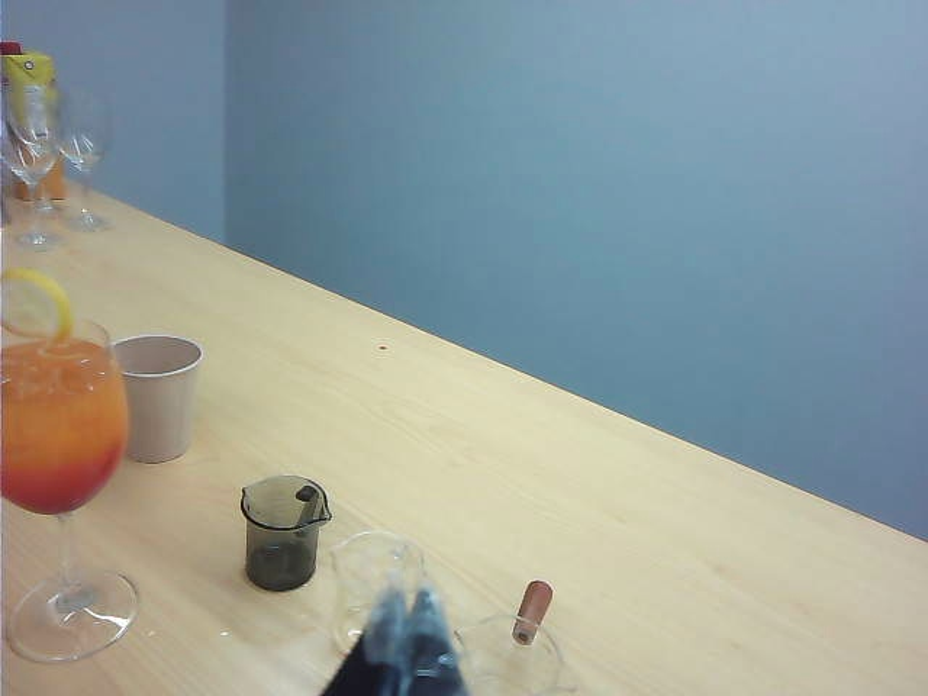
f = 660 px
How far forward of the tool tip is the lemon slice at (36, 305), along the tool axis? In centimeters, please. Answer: Approx. 25.0cm.
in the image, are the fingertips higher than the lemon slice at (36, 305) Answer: No.
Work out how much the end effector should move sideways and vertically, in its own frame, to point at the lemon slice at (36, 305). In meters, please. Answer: Left: 0.232m, down: 0.087m.
